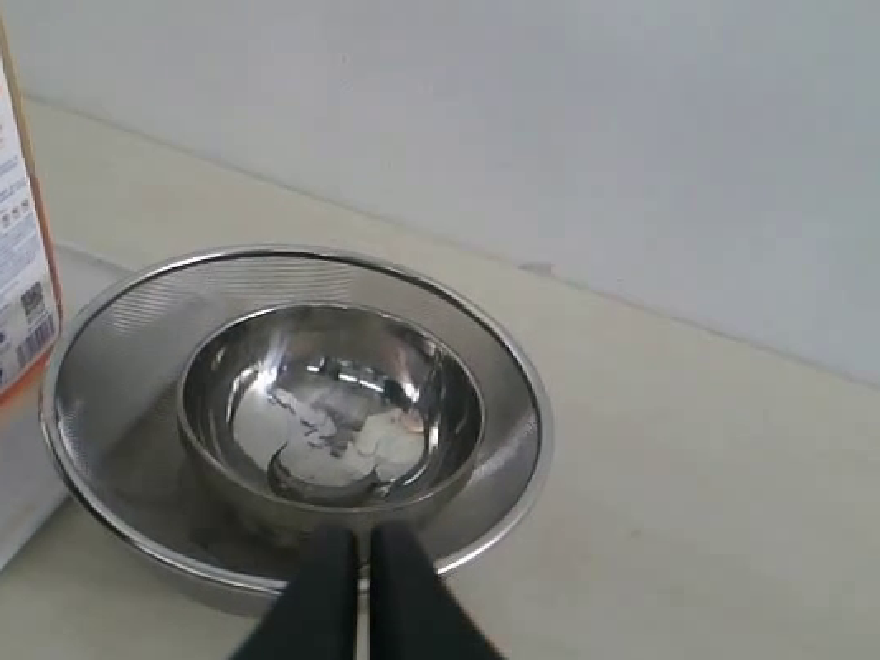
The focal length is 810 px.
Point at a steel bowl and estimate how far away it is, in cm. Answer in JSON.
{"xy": [331, 413], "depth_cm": 41.8}
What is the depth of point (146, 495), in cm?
37.0
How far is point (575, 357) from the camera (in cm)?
54.7
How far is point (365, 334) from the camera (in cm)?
43.6
